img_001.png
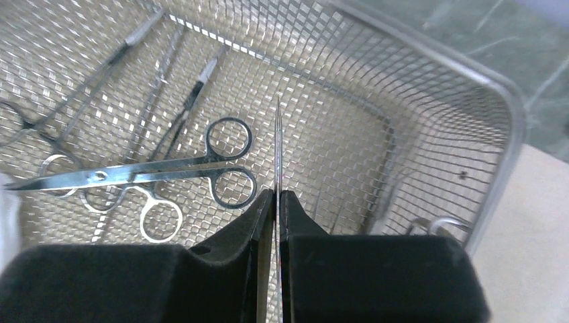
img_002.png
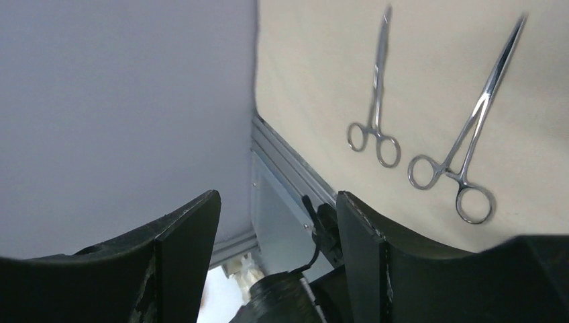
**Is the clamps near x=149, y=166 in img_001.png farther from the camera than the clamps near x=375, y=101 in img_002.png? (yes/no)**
No.

